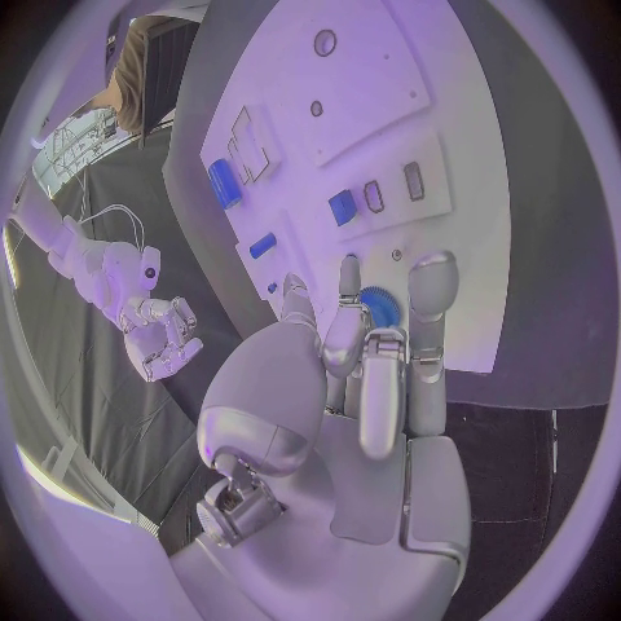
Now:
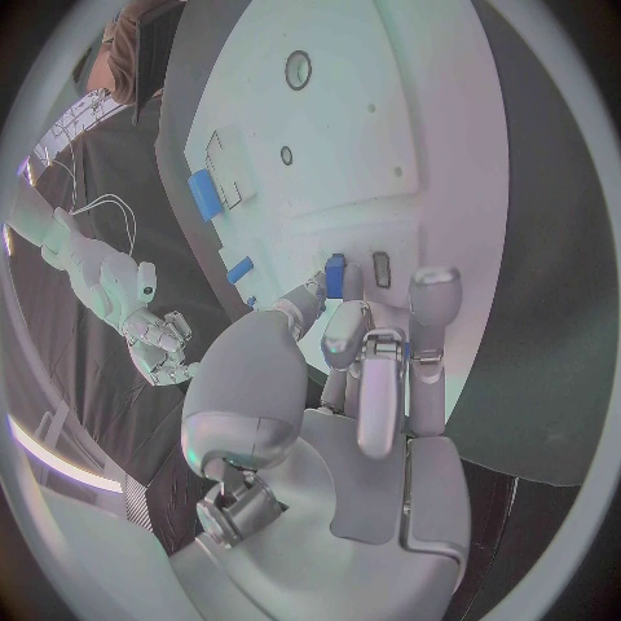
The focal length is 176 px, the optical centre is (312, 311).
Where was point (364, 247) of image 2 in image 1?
[395, 165]
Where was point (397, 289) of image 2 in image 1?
[431, 199]
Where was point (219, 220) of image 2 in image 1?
[237, 209]
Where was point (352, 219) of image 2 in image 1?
[380, 147]
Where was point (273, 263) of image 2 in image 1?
[298, 230]
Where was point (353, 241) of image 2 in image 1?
[384, 164]
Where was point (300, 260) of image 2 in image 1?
[330, 211]
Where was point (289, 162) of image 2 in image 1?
[318, 113]
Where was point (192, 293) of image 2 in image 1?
[201, 319]
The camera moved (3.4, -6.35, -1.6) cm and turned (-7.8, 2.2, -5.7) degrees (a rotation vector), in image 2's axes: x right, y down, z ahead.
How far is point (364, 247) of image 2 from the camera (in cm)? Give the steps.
Match in image 1: (395, 165)
Lens distortion: too large to triangulate
Depth by eye ≈ 11.8 cm
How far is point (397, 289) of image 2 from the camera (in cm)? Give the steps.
Match in image 1: (431, 199)
Lens distortion: too large to triangulate
Depth by eye ≈ 11.7 cm
